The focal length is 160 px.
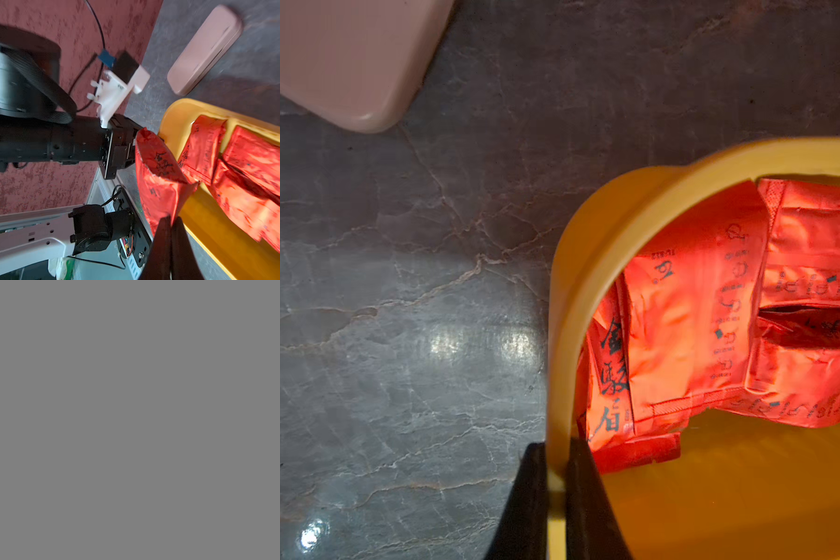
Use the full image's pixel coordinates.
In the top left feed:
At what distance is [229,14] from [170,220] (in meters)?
0.313

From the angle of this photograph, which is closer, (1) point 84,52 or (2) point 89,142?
(2) point 89,142

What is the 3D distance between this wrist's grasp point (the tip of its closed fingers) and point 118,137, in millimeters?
121

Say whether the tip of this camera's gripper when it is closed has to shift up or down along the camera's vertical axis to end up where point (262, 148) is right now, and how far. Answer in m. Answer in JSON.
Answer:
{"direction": "up", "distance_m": 0.040}

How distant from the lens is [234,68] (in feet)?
0.817

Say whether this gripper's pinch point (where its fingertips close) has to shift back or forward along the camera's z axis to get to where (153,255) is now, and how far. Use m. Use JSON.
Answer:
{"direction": "back", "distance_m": 0.028}

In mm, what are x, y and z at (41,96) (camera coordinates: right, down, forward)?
(-90, -38, 168)

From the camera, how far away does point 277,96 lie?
0.190 meters

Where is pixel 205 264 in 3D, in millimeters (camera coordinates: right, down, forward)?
(112, 198, 253)

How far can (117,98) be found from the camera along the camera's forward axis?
20.8 cm

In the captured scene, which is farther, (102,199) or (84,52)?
(102,199)

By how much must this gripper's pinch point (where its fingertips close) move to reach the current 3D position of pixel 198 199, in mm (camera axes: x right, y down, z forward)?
(80, 44, 159)

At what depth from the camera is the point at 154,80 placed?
441 mm

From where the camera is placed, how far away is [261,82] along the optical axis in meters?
0.209

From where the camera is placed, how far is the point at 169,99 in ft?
1.248

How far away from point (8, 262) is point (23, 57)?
12.09 inches

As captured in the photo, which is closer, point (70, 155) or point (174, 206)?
point (174, 206)

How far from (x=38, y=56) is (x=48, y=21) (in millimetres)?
389

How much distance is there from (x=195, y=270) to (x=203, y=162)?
0.646 ft

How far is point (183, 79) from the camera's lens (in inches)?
12.24

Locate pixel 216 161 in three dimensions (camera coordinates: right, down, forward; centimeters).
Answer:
(11.8, 3.1, 22.6)

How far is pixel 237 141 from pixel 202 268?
8.39 inches

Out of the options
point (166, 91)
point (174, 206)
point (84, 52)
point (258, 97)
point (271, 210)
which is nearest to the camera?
point (174, 206)

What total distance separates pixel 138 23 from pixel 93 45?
0.162 m

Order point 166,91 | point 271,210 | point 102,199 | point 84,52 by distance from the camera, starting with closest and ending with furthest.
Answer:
point 271,210 < point 166,91 < point 84,52 < point 102,199

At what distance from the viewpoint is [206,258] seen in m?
0.253

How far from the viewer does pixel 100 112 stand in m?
0.220
